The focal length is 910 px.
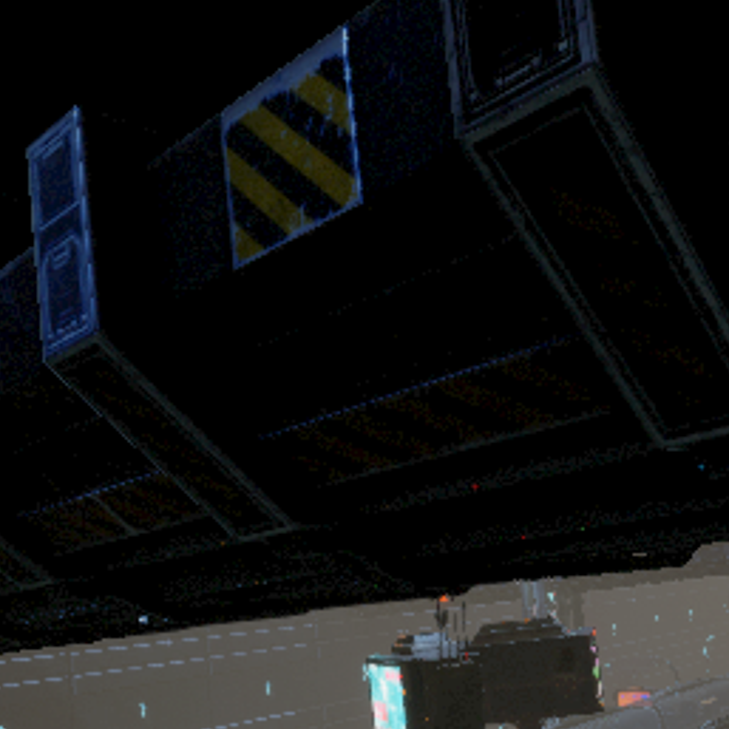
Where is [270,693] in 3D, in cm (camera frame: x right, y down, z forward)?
(-447, 1585, 4344)

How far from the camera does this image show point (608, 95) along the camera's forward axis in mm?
1258

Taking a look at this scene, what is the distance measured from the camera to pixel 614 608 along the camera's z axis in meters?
63.0

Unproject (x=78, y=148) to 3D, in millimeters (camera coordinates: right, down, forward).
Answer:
(-599, -446, 2319)

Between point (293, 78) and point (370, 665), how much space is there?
13.8 metres

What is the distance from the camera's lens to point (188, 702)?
134 ft

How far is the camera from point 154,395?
226cm

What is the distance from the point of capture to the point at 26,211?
10.2 feet

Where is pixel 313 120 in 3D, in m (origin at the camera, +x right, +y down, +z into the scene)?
(-0.08, -0.45, 1.90)

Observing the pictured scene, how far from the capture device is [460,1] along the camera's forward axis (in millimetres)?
1449

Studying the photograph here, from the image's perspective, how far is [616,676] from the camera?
201 feet

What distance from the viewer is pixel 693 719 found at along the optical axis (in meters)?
37.2

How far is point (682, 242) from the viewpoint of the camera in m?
1.33
